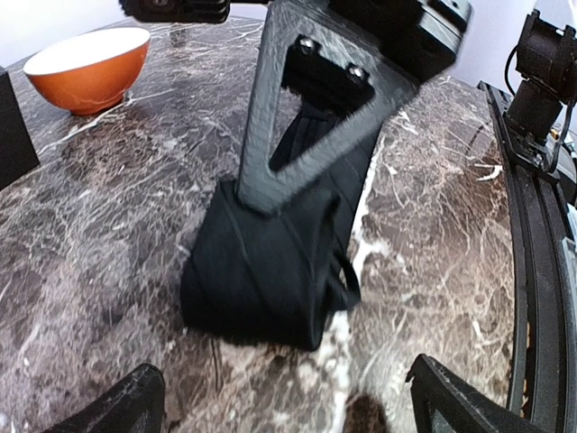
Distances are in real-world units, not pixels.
How far off is pixel (x=541, y=289) from pixel (x=235, y=58)? No need to be exact. Tell me briefly.
Somewhere around 38 centimeters.
Camera distance of pixel (x=347, y=121)? No need to be exact. Tell me briefly.
Its depth is about 10 centimeters.
In this picture, how far from the camera is pixel (x=343, y=71)? No need to be exact. Tell me briefly.
Around 10 centimeters.
How far into the scene is pixel (x=342, y=338), counting from the camera? No need to be exact. Tell me briefly.
Pixel (x=342, y=338) sits about 12 centimeters away.
For this image, determine the depth of pixel (x=235, y=58). No need to be exact. Tell me briefly.
Roughly 34 centimeters from the viewpoint.
depth of pixel (x=541, y=289)
No need to be exact. Tell me briefly.
15 centimeters or so.
